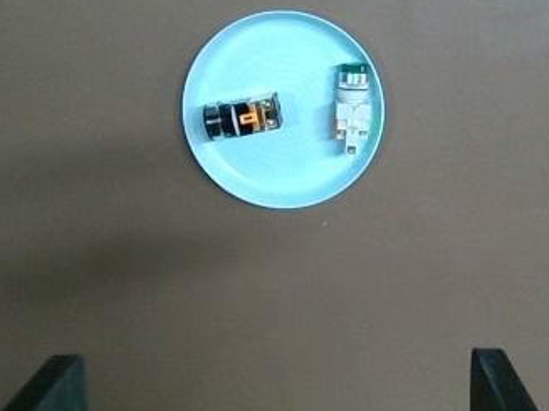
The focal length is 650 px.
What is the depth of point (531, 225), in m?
0.637
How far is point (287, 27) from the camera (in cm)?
59.5
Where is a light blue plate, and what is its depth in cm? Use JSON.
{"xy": [287, 54], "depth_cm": 60.1}
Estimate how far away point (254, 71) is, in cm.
60.4
